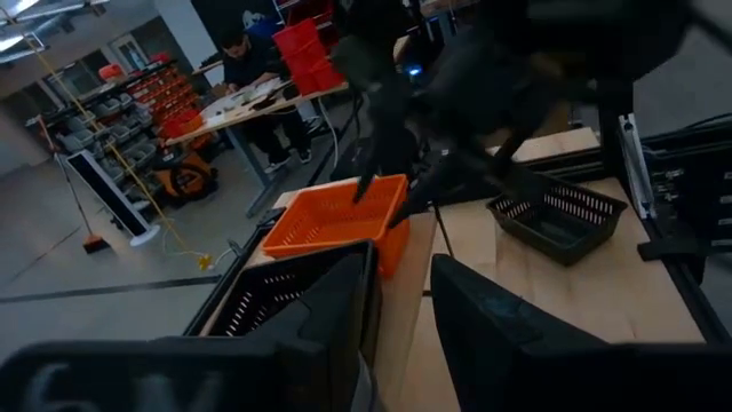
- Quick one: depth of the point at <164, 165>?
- 347.6 cm
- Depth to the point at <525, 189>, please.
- 27.9 cm
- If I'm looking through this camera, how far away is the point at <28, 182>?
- 461.2 cm
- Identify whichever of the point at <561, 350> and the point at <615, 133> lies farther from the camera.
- the point at <615, 133>
